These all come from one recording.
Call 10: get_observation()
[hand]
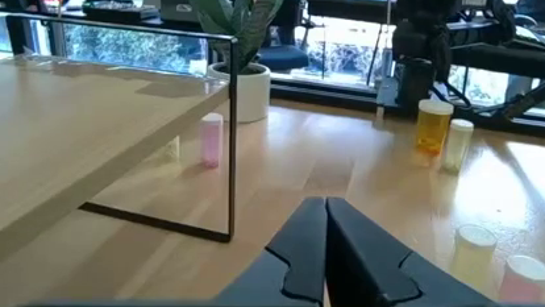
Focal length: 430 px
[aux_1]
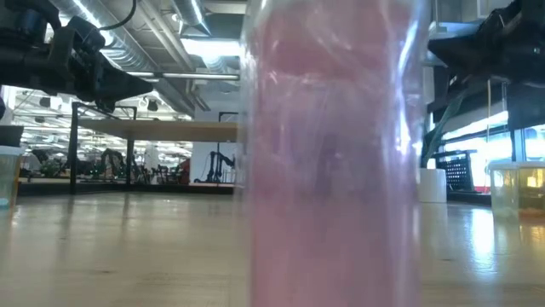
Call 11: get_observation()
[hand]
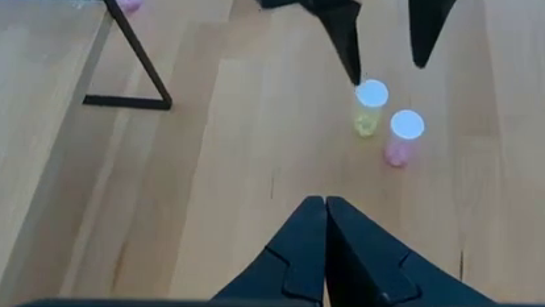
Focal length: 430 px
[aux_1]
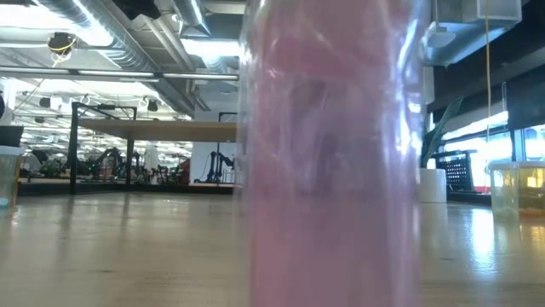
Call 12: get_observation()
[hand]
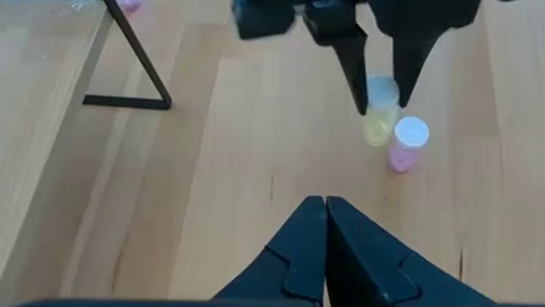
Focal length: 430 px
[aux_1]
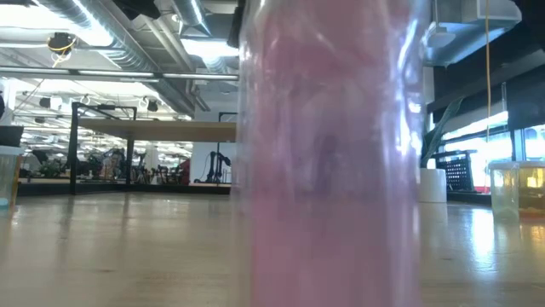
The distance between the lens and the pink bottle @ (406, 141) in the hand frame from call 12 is 33.1 centimeters.
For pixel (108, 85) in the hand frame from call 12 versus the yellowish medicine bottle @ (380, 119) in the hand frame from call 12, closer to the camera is the yellowish medicine bottle @ (380, 119) in the hand frame from call 12.
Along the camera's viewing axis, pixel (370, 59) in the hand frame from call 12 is 44.2 centimeters out.
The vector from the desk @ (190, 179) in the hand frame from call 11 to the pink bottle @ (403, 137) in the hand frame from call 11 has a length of 19.7 centimeters.
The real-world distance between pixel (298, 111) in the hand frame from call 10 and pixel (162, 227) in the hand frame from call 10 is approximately 38.7 centimeters.
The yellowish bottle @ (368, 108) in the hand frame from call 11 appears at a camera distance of 35.2 centimeters.
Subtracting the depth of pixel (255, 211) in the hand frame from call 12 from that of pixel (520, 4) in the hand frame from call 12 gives 7.3 centimeters.
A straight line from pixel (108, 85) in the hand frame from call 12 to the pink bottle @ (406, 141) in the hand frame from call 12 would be 31.2 centimeters long.
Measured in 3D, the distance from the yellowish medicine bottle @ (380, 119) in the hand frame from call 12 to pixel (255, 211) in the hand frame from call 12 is 14.0 centimeters.
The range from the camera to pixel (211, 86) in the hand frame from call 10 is 31.4 centimeters.
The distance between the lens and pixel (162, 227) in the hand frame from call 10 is 40.1 centimeters.
